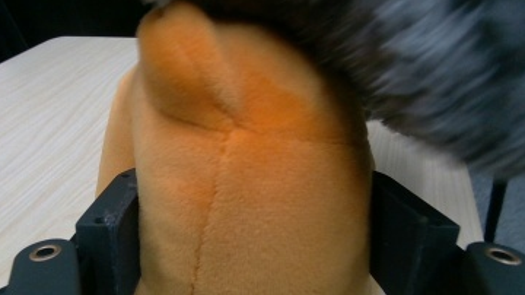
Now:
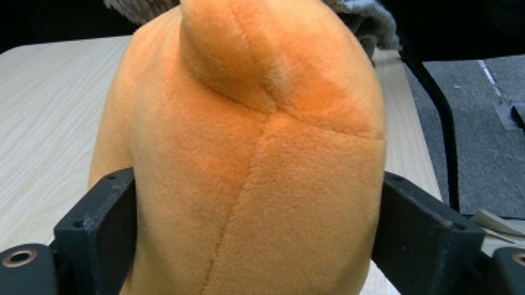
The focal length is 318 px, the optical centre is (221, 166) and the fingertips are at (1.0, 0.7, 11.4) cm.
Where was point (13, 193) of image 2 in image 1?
[41, 191]
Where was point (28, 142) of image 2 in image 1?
[61, 138]
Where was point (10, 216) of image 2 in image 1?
[36, 216]
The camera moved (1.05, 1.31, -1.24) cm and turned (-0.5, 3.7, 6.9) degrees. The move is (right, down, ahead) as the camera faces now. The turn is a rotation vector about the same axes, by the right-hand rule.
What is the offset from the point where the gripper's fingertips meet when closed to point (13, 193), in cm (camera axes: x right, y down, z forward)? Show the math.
Same point in image 1: (41, 191)
Lens distortion: small
With the camera's turn undone = (41, 191) rotated by (0.5, -3.7, -6.9) degrees = (17, 213)
Shift in y = 213 - 193 = 20 px
Pixels from centre = 213 - 166 = 47 px
Depth = (focal length * move down - pixels from centre * move ahead) / shift = (318 * 1.31 - 47 * (-1.24)) / 20 = (416.58 - (-58.28)) / 20 = 474.86 / 20 = 23.7 cm
Right of the camera = (x - centre x) * depth / focal length = (13 - 221) * 23.7 / 318 = -15.5 cm
Down from the camera = (y - centre y) * depth / focal length = (193 - 166) * 23.7 / 318 = 2.0 cm
From the fingertips = (right, down, depth) - fingertips = (-15.5, 2.0, 23.7) - (1.0, 0.7, 11.4) = (-16.5, 1.3, 12.3) cm
Between the fingers? no
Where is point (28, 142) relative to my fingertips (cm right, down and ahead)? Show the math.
Same point in image 1: (61, 138)
Lens distortion: small
With the camera's turn undone = (61, 138) rotated by (0.5, -3.7, -6.9) degrees = (32, 156)
Shift in y = 156 - 142 = 14 px
Pixels from centre = 156 - 166 = -10 px
Depth = (focal length * move down - pixels from centre * move ahead) / shift = (318 * 1.31 - (-10) * (-1.24)) / 14 = (416.58 - 12.4) / 14 = 404.18 / 14 = 28.9 cm
Right of the camera ~ -17.8 cm
Down from the camera ~ -2.2 cm
From the fingertips = (right, down, depth) - fingertips = (-17.8, -2.2, 28.9) - (1.0, 0.7, 11.4) = (-18.8, -2.9, 17.5) cm
Between the fingers? no
